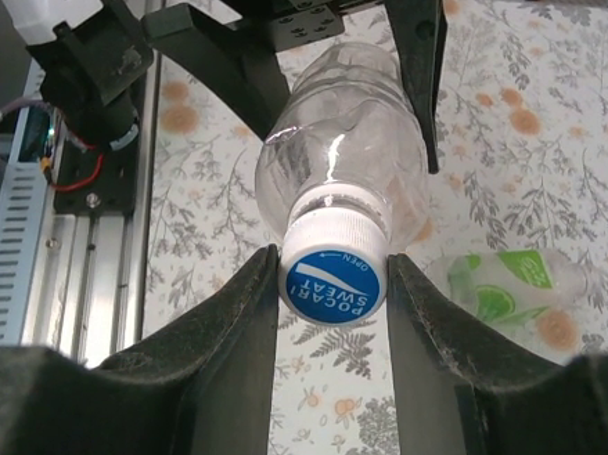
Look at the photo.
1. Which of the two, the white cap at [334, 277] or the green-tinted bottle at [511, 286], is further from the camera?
The green-tinted bottle
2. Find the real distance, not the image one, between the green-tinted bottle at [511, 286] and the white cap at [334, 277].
38.3 cm
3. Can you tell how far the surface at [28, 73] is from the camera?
59.4 cm
